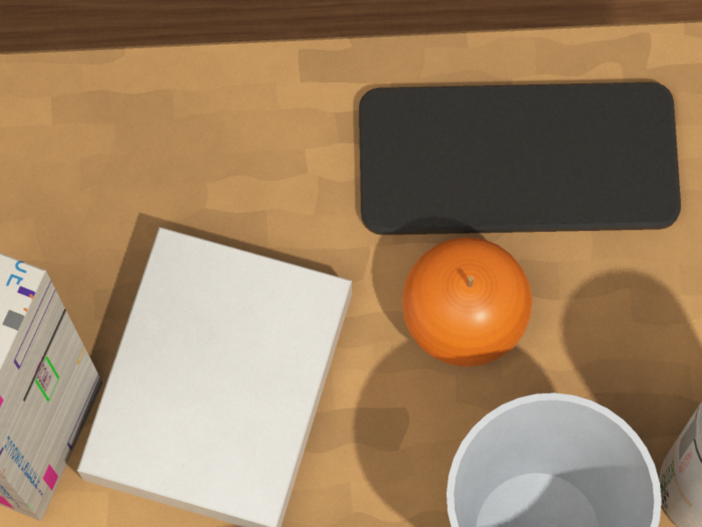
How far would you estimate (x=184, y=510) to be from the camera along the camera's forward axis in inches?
38.36

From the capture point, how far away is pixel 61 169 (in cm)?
102.5

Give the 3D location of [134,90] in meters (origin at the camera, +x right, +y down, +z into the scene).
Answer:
(-0.108, -0.086, 1.037)

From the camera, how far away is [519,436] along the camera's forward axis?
0.93 meters

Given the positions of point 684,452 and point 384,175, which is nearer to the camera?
point 684,452

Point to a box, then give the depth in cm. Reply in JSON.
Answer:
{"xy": [216, 381], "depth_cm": 96.7}

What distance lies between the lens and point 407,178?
1.01 m

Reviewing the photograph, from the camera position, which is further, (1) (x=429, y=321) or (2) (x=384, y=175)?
(2) (x=384, y=175)

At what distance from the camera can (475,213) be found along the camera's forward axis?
100.8 centimetres

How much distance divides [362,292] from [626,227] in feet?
0.43

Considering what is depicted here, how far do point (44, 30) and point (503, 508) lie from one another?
1.07 metres

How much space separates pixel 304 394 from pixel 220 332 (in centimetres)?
5.0

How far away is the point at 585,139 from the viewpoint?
1019 millimetres

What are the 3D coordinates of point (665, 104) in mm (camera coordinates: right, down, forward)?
(155, -78, 1024)

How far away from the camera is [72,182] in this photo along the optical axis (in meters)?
1.02

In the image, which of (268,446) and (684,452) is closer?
(684,452)

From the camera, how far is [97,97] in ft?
3.40

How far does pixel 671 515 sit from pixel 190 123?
0.30 meters
